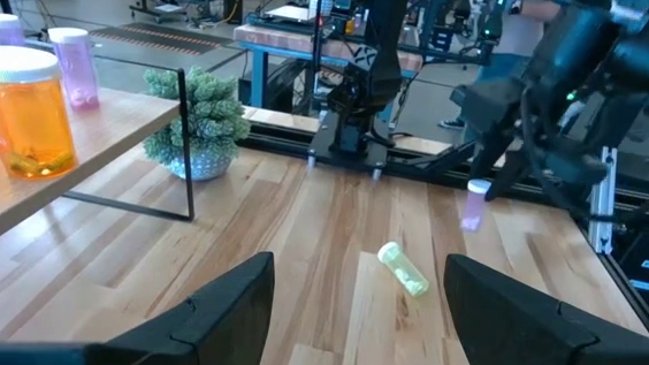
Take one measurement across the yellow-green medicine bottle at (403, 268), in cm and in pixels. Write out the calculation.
Actual size ≈ 6.6 cm
Endpoints: (383, 246), (425, 292)
Apparent size = √((425 − 383)² + (292 − 246)²) = 62 px
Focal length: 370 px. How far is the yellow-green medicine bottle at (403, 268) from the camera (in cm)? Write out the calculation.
Distance = focal length × actual size / apparent size = 370 × 6.6 / 62 = 39.4 cm
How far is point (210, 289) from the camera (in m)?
0.079
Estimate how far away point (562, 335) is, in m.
0.062
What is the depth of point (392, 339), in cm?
34.6
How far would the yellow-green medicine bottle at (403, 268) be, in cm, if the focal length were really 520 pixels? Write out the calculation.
Distance = focal length × actual size / apparent size = 520 × 6.6 / 62 = 55.4 cm
